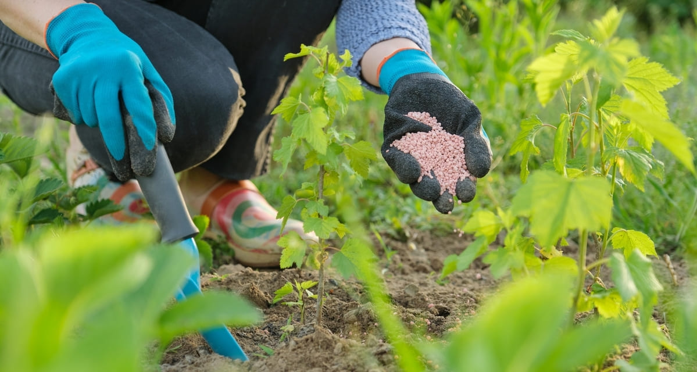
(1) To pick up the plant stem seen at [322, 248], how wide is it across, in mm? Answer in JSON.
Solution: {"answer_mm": 5}
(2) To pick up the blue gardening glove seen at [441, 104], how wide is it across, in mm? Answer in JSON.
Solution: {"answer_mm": 117}
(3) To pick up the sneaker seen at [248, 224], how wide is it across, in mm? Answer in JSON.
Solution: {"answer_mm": 82}
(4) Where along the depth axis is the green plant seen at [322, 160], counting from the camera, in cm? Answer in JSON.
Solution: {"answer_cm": 95.7}
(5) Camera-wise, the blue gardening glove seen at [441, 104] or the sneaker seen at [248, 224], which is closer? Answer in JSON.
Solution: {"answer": "blue gardening glove"}
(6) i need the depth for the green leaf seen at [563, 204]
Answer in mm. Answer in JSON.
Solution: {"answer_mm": 760}
